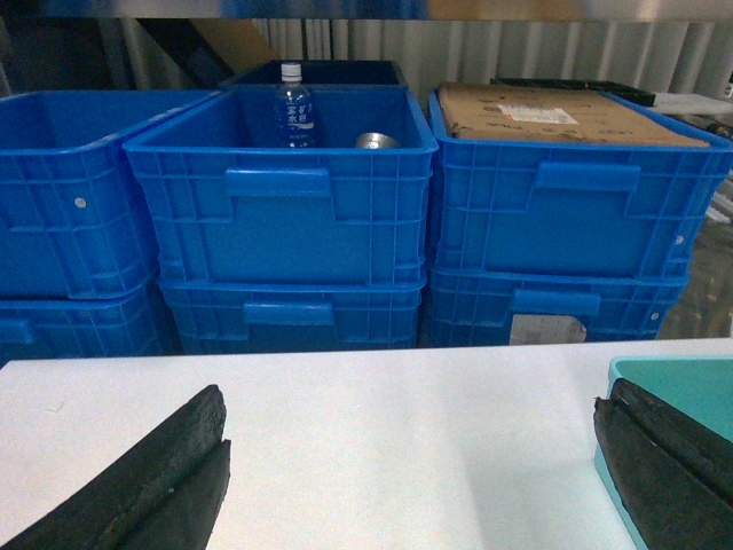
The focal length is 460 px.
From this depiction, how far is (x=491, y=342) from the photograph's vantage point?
2.024 feet

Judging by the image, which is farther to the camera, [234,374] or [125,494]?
[234,374]

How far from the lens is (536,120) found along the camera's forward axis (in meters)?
0.625

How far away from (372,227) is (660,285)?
35.2cm

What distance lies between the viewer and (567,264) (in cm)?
55.5

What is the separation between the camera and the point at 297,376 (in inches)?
18.89

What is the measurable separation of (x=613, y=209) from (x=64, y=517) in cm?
55.6

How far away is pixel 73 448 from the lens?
401 mm

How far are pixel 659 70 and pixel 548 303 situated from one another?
1874 mm

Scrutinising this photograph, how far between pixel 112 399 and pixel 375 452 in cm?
26.2

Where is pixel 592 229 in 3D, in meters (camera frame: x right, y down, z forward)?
(0.246, -0.066, 0.529)

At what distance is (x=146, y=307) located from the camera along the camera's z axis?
1.737 feet

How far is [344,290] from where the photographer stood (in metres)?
0.528

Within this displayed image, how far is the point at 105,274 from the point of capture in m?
0.482

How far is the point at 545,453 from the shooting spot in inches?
15.60

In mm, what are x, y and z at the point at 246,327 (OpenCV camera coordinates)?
(-156, 48, 561)

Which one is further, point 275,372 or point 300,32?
point 300,32

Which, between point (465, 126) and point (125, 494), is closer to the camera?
point (125, 494)

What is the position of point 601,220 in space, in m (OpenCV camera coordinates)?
(0.253, -0.075, 0.522)

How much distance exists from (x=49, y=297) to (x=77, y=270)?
2.15 inches

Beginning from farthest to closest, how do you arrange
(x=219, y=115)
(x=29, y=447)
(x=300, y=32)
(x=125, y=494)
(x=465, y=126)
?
(x=300, y=32), (x=219, y=115), (x=465, y=126), (x=29, y=447), (x=125, y=494)

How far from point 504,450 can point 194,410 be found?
35.9 centimetres

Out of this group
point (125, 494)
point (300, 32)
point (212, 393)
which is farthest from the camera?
point (300, 32)
